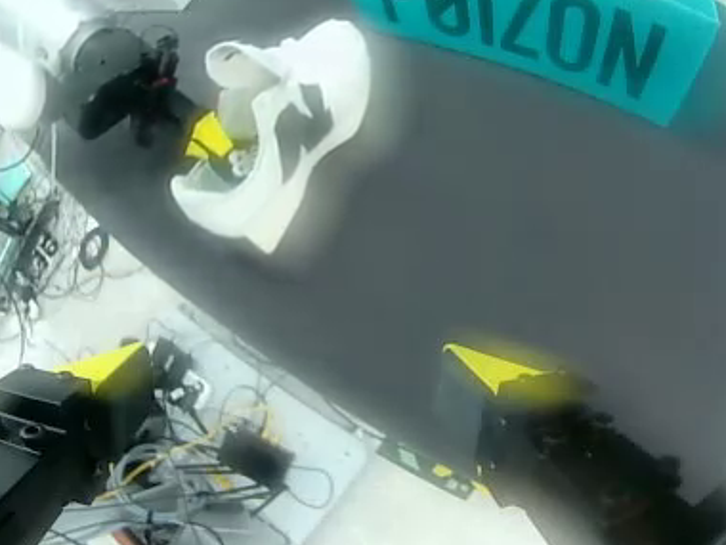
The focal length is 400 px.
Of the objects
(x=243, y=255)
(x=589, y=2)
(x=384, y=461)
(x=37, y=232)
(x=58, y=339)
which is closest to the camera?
(x=589, y=2)

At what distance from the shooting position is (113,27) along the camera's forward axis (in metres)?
0.30

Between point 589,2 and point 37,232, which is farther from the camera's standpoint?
point 37,232

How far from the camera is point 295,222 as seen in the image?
16.20 inches

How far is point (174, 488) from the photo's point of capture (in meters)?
0.97

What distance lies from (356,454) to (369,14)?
0.97 meters

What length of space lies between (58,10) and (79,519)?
101.7 cm

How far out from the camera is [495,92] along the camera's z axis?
39.0cm

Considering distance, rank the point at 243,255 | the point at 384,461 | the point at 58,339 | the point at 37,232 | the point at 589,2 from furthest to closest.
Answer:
the point at 37,232 → the point at 58,339 → the point at 384,461 → the point at 243,255 → the point at 589,2

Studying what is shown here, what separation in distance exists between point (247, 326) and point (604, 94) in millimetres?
449

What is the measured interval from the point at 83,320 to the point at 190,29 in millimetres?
1408

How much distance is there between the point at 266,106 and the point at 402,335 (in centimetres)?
23.8

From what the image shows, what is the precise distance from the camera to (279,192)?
373 millimetres

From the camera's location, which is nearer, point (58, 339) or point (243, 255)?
point (243, 255)

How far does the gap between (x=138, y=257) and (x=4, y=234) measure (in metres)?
1.77

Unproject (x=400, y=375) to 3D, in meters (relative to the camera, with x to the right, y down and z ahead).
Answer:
(0.035, 0.093, 0.353)

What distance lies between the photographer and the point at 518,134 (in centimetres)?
37.5

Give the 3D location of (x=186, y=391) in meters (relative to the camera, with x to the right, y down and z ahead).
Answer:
(-0.504, 0.369, 1.082)

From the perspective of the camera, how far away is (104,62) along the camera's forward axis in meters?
0.28

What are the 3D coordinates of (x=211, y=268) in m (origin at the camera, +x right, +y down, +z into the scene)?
(-0.167, -0.001, 0.424)

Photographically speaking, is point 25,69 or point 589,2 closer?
point 589,2

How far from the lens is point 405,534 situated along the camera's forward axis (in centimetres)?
97.7

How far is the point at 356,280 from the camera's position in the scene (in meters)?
0.38
